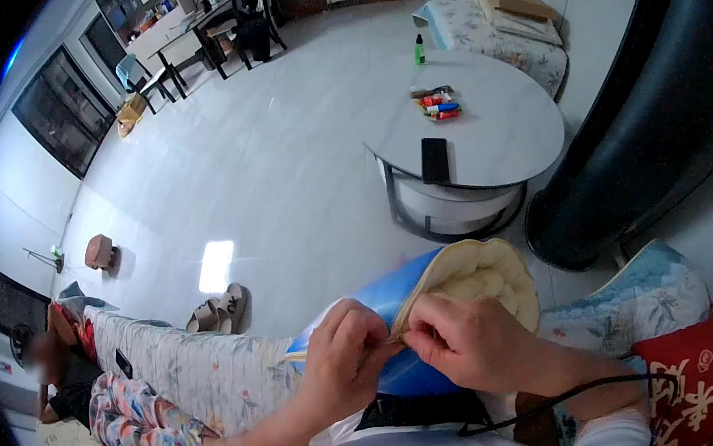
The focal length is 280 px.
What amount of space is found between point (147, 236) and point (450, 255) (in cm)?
267.3

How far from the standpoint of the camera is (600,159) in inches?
27.59

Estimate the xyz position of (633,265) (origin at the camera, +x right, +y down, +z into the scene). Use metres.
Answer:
(0.854, 0.109, 0.516)

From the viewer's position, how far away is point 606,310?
0.465 m

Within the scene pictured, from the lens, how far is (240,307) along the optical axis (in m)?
1.123

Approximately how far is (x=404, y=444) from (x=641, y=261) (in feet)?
2.837

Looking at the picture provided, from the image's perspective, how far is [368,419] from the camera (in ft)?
1.277

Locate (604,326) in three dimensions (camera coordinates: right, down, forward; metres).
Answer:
(0.595, 0.241, 0.423)

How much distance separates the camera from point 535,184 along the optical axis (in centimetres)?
100.2

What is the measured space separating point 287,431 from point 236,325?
1.016 meters

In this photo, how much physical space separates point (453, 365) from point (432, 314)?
0.045 metres

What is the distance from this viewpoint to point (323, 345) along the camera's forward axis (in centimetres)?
20.9

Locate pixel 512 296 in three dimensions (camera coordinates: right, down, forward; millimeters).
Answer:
(234, 109, 355)

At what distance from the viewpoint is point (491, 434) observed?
8.54 inches

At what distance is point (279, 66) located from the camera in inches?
85.71

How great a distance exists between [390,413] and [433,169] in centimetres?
60.4

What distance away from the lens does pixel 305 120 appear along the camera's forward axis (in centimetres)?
171.0
